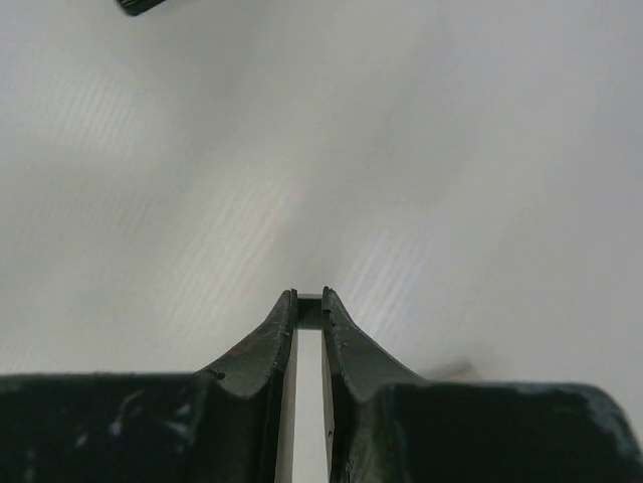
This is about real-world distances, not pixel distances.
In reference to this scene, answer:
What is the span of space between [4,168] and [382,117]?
0.655ft

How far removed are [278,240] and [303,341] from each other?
59 mm

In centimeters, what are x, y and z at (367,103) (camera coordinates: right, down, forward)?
(2.4, -7.4, 20.6)

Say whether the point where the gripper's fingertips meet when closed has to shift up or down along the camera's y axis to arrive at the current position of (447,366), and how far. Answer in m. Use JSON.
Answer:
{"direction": "down", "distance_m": 0.051}

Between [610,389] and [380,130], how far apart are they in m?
0.21

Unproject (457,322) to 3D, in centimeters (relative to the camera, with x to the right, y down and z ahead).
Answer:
(7.8, 4.4, 22.5)

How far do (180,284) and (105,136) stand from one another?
8.6 centimetres

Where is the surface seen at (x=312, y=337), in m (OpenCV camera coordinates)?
(-0.005, 0.052, 0.223)

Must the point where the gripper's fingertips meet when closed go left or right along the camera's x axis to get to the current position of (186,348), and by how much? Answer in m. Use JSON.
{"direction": "left", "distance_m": 0.072}

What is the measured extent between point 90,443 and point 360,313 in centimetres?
19.7

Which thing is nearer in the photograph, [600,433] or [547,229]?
[600,433]

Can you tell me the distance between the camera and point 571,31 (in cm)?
20.5

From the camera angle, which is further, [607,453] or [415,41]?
[415,41]

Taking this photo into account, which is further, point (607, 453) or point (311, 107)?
point (311, 107)

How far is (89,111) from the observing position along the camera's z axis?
0.659 ft

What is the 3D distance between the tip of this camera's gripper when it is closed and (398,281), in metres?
0.09

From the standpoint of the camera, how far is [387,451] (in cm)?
3.3

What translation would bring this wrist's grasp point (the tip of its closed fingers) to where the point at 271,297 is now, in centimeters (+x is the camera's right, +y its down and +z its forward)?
(-2.4, 0.9, 7.0)

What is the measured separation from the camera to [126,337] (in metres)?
0.22

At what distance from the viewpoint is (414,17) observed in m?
0.20

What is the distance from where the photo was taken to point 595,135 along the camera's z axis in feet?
0.70

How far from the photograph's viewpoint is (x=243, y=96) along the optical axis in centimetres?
20.3

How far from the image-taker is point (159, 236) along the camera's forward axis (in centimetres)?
21.1

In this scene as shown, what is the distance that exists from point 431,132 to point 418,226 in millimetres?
51

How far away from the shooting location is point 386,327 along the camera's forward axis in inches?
8.81
